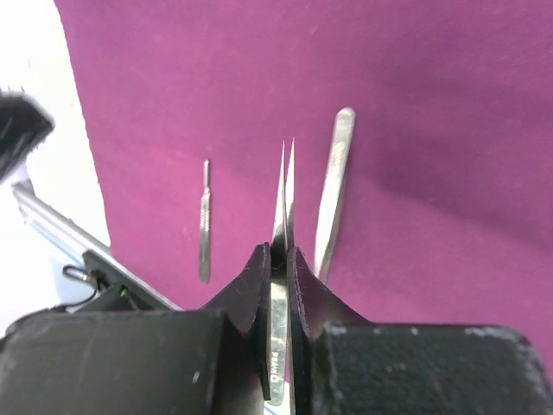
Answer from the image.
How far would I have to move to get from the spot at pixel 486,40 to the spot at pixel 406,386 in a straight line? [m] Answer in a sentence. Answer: The 3D distance between the spot at pixel 486,40 and the spot at pixel 406,386 comes to 0.157 meters.
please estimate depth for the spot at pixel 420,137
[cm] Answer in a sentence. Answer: The spot at pixel 420,137 sits 16.8 centimeters from the camera.
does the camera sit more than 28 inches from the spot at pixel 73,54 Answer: no
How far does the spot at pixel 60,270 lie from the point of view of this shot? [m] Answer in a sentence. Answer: Relative to the camera, the spot at pixel 60,270 sits at a depth of 0.588 meters.
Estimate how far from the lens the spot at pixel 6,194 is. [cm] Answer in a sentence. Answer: Seen from the camera, the spot at pixel 6,194 lies at a depth of 53.6 centimeters.
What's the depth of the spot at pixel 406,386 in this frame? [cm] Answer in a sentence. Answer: The spot at pixel 406,386 lies at roughly 3.0 centimeters from the camera.
